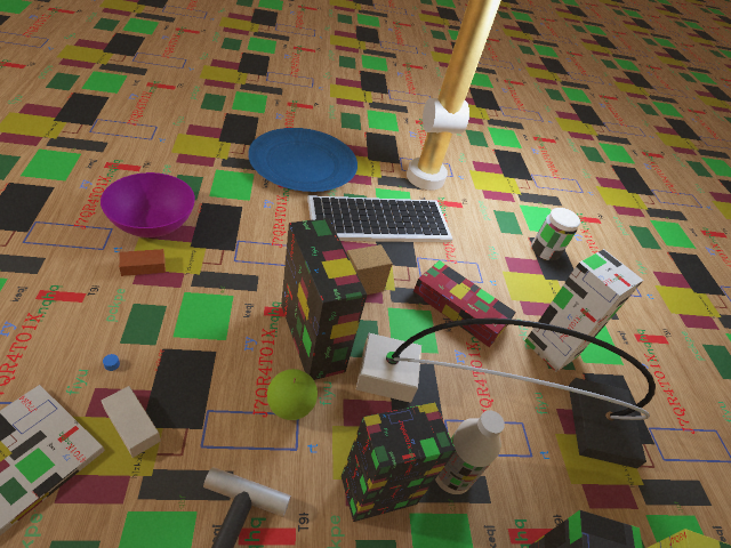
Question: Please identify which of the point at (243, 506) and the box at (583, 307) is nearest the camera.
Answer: point at (243, 506)

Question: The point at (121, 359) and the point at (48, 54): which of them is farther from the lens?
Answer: point at (48, 54)

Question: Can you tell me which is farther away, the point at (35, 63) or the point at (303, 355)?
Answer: point at (35, 63)

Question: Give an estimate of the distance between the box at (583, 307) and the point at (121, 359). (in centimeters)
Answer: 72.6

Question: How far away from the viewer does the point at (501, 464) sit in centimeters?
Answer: 76.0

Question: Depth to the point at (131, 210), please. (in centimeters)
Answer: 97.3

